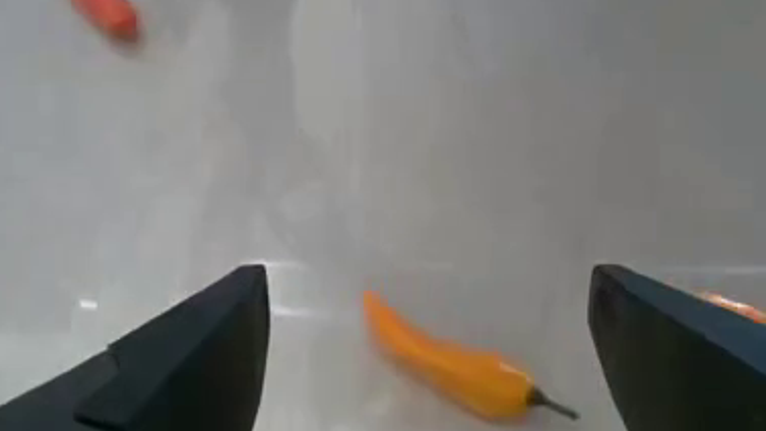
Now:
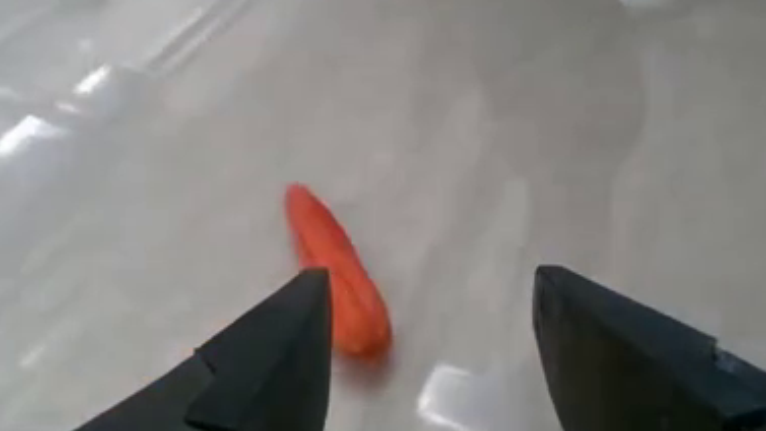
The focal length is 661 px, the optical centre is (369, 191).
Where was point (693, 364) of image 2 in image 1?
on the gripper
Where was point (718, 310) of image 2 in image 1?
out of view
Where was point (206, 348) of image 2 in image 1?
on the gripper
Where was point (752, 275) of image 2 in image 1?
out of view
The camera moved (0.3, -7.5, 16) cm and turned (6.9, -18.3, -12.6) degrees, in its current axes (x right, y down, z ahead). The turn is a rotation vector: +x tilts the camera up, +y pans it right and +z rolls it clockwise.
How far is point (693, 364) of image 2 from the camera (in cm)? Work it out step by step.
In image 1: it moves with the camera, so can't triangulate
Depth by eye ≈ 7.0 cm
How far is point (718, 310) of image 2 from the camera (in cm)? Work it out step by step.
In image 1: out of view, so can't triangulate
Depth by eye ≈ 14.4 cm
